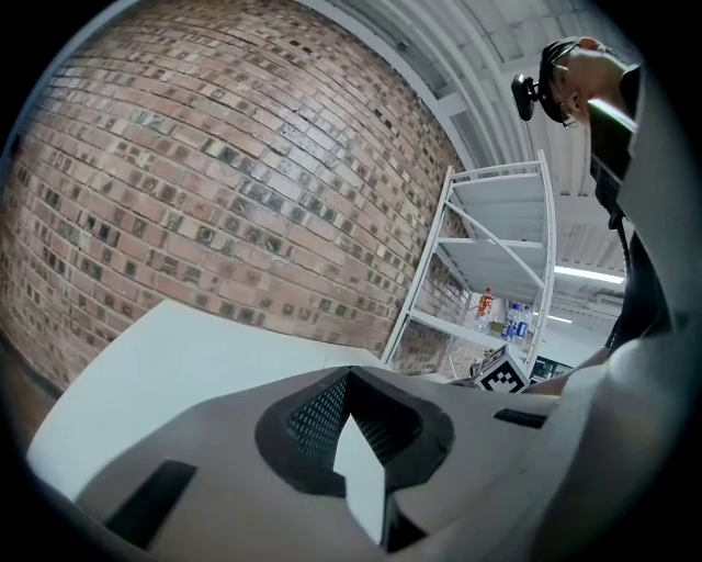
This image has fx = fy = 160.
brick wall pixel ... x=221, y=188
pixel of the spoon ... Not visible
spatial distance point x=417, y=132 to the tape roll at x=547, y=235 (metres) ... Not in the image
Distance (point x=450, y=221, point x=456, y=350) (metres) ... 1.484
